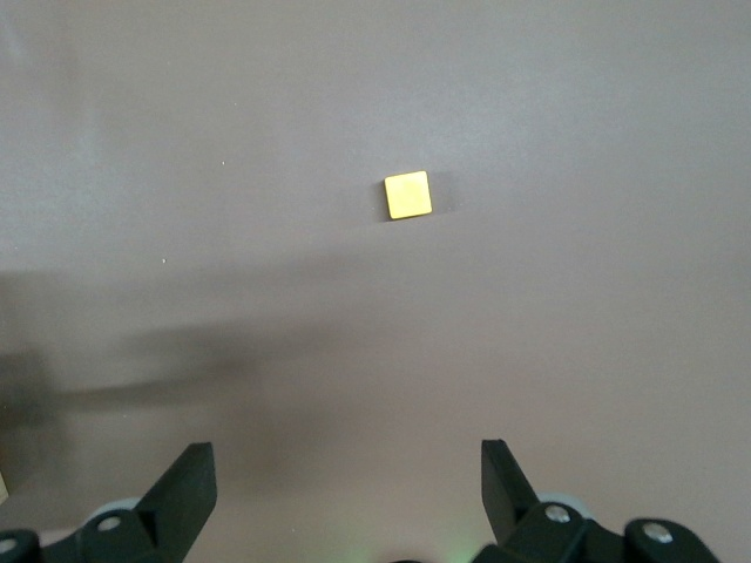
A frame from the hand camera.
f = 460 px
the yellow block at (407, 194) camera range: 53.9 centimeters
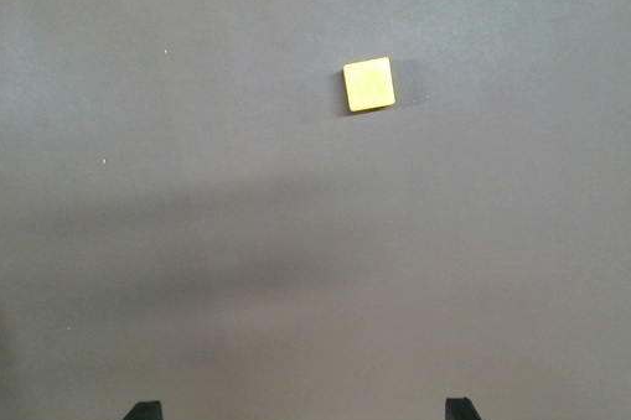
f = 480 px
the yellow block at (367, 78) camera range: 51.6 centimeters
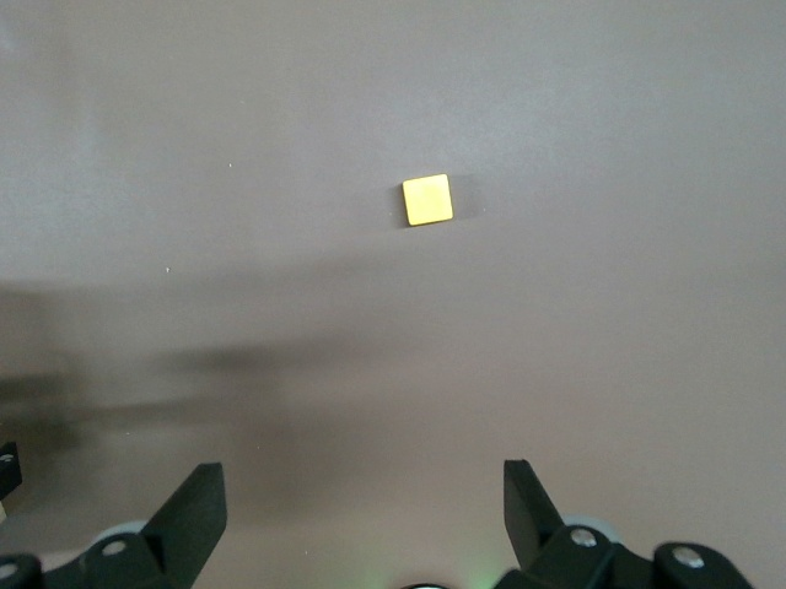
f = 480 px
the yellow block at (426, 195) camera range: 52.8 centimeters
